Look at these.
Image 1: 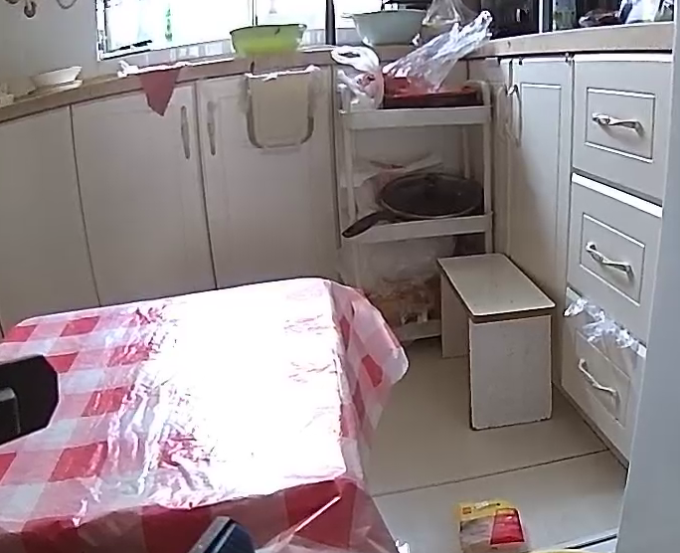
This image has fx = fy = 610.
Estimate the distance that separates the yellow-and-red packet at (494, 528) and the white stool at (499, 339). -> approximately 39 centimetres
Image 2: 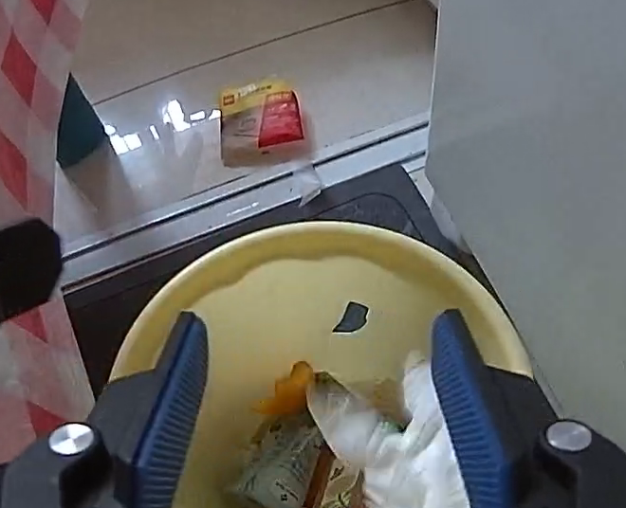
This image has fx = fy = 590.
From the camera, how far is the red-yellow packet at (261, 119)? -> approximately 69 centimetres
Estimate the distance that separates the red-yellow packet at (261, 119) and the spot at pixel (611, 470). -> approximately 66 centimetres
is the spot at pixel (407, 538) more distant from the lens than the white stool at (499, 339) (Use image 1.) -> nope
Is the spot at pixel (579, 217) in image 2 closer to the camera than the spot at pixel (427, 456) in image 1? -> yep
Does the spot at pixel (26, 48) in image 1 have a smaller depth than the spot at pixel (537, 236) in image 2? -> nope
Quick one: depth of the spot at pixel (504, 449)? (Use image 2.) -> approximately 8 centimetres
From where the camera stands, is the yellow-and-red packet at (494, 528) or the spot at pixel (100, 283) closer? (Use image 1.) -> the yellow-and-red packet at (494, 528)
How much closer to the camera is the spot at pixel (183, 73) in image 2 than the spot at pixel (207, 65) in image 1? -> 80 centimetres
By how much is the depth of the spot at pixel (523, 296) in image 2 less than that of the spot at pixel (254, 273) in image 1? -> 135 centimetres
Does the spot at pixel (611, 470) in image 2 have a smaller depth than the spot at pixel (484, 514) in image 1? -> yep
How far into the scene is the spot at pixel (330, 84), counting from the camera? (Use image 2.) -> approximately 74 centimetres
